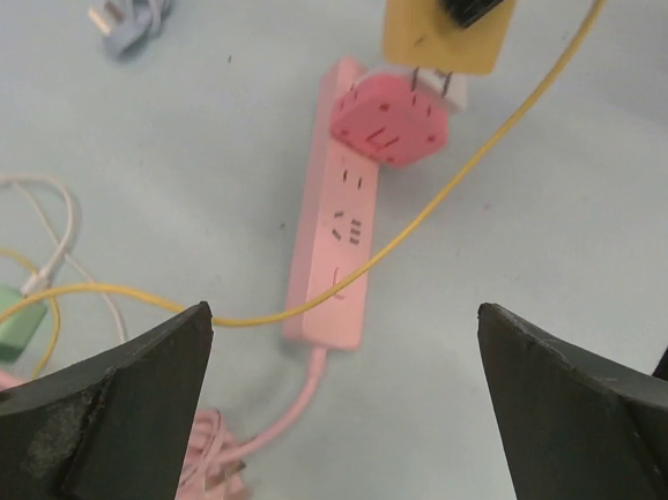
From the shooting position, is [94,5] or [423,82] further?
[94,5]

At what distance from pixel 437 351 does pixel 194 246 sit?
18.8 centimetres

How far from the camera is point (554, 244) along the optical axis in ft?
0.959

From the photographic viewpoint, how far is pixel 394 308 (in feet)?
0.963

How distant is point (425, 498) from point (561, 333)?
0.128 m

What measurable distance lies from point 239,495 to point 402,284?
158 mm

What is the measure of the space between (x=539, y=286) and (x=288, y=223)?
6.93 inches

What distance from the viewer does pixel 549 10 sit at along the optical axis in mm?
363

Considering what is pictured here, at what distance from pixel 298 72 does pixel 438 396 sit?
0.911 ft

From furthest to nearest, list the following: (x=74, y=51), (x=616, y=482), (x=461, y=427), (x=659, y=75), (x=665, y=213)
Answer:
(x=74, y=51)
(x=659, y=75)
(x=665, y=213)
(x=461, y=427)
(x=616, y=482)

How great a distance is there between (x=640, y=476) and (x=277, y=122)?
13.44 inches

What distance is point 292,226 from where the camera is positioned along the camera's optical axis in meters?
0.328

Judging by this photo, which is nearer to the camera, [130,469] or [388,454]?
[130,469]

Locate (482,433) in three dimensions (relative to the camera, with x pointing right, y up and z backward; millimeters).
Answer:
(87, -108, -258)

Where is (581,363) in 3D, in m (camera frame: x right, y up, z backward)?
(0.051, -0.023, -0.090)

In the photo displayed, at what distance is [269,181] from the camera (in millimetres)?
345

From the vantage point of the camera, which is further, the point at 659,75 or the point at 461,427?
the point at 659,75

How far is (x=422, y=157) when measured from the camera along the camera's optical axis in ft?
0.977

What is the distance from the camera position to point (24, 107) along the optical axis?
0.416 metres

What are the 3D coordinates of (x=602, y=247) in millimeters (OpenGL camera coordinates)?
(175, 2, -287)

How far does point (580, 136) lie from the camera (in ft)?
1.045

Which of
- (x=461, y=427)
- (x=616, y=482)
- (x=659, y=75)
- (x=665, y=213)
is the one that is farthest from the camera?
(x=659, y=75)

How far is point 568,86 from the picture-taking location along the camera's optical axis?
1.099ft
